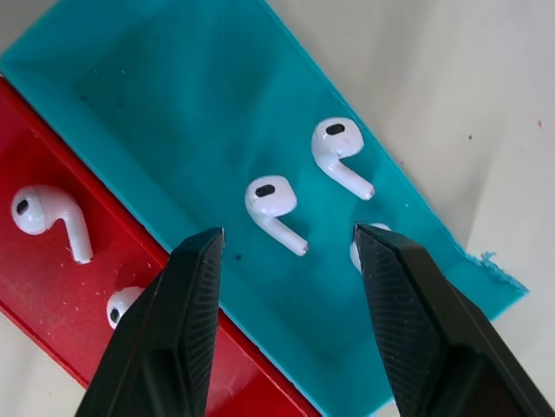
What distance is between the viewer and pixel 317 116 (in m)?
0.133

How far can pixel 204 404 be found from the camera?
0.242ft

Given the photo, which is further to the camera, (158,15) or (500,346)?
(158,15)

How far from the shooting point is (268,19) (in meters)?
0.126

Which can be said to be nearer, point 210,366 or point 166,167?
point 210,366

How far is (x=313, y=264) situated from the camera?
0.142m

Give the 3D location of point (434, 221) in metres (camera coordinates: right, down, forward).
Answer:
(0.066, 0.006, 0.139)

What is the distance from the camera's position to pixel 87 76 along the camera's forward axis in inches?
4.98

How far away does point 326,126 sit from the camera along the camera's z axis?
0.408ft

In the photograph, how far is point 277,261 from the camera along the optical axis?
142 millimetres

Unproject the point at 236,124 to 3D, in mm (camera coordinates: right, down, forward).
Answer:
(-14, -32, 132)

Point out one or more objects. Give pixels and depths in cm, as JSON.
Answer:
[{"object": "earbuds", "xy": [270, 201], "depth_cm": 12.4}]

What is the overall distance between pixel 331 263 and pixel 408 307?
0.241 ft

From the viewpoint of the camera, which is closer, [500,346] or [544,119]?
[500,346]

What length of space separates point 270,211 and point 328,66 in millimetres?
60

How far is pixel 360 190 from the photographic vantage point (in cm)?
13.2

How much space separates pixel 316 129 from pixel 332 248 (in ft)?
0.161

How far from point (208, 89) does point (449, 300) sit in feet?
0.351
